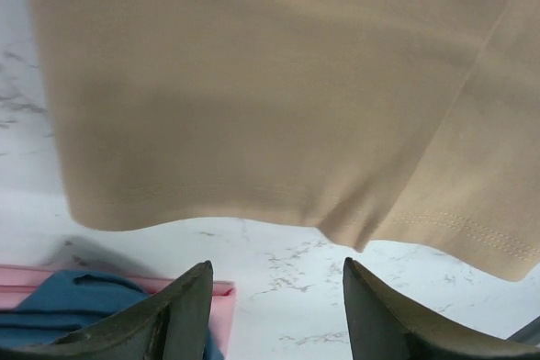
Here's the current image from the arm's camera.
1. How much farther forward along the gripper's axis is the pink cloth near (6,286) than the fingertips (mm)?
19 millimetres forward.
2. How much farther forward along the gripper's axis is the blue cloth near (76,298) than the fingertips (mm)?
10 millimetres forward.
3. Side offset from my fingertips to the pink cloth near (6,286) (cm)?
My estimate is 15.3 centimetres left.
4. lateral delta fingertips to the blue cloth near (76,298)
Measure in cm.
I'd say 10.8 centimetres left.
